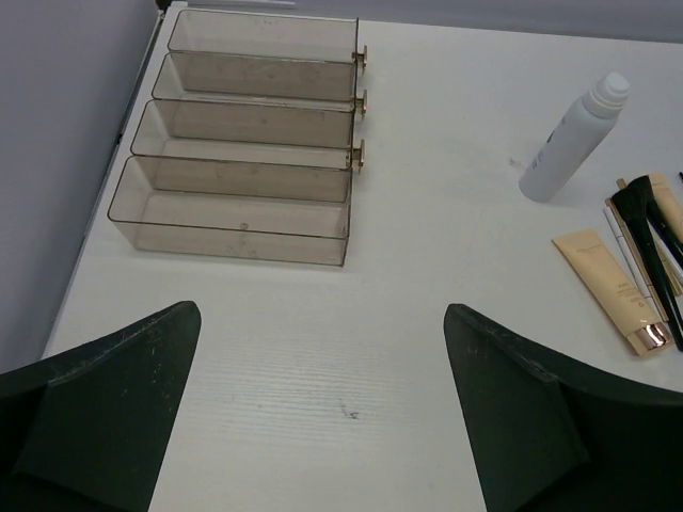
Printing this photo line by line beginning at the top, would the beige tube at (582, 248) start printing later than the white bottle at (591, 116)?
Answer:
Yes.
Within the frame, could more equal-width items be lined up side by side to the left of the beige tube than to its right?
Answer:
Yes.
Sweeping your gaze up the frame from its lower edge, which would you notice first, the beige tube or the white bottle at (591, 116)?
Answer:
The beige tube.
